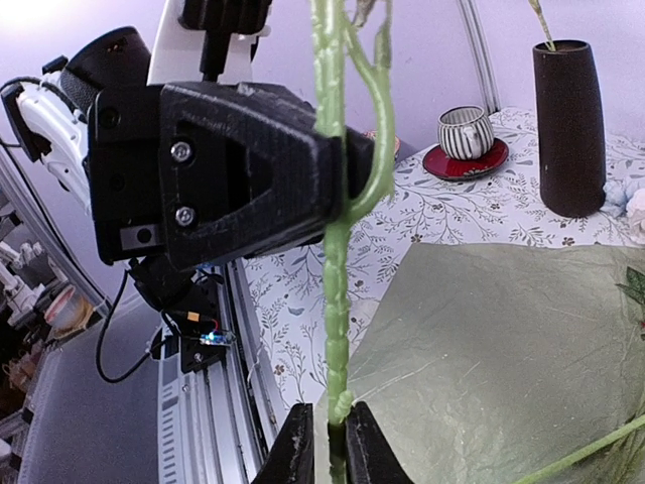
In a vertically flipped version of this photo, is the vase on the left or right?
right

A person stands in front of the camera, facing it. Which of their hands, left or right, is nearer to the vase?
left

